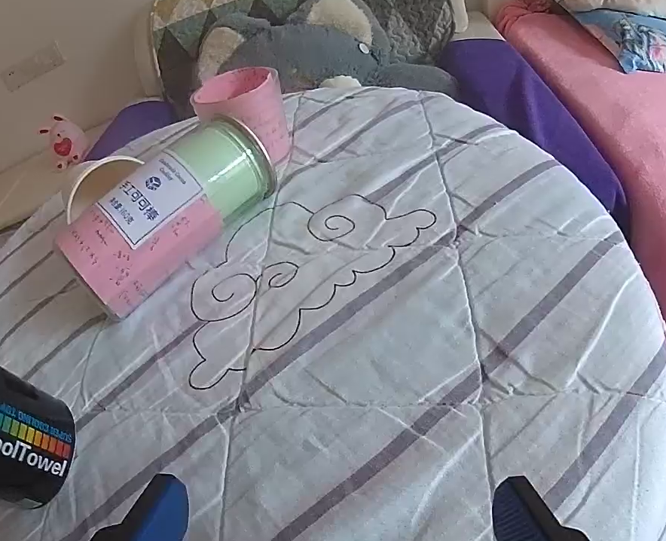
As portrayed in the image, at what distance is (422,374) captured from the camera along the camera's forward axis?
0.636ft

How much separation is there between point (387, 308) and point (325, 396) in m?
0.054

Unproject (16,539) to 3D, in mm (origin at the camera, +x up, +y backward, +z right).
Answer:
(-132, -173, -171)

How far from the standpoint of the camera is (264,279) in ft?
0.853

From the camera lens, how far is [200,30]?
0.939 meters

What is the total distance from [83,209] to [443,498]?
0.895 ft

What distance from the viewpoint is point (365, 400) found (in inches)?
7.52

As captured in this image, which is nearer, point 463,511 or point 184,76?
point 463,511

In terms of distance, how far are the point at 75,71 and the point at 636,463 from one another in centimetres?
154.0

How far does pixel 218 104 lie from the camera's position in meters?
0.302

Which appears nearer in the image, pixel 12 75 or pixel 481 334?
pixel 481 334

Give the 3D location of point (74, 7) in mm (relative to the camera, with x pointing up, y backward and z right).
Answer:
(800, -1034, -723)

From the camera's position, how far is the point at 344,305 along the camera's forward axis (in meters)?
0.232

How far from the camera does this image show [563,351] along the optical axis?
0.185 metres

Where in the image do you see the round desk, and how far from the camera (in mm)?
(423, 373), 194 mm

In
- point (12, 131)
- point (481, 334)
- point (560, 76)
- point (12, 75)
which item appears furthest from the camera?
point (12, 131)

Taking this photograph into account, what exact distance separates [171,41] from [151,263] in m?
0.933

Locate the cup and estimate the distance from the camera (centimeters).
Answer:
[20, 456], 16.1 centimeters

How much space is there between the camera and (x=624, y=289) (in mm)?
203
